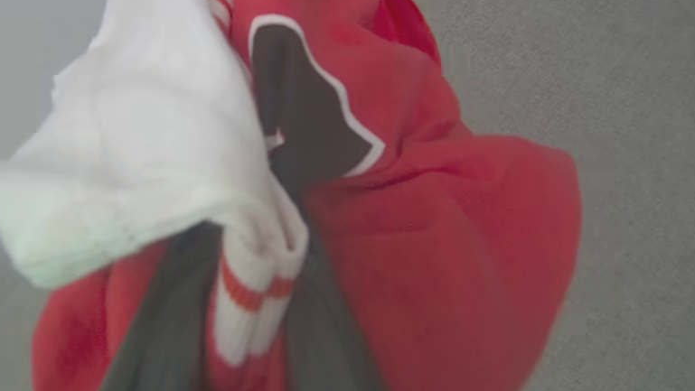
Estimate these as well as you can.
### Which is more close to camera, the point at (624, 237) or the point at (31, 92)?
the point at (624, 237)

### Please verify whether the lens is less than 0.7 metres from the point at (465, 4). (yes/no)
yes

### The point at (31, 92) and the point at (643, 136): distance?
0.530 metres

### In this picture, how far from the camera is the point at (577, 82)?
0.335 metres

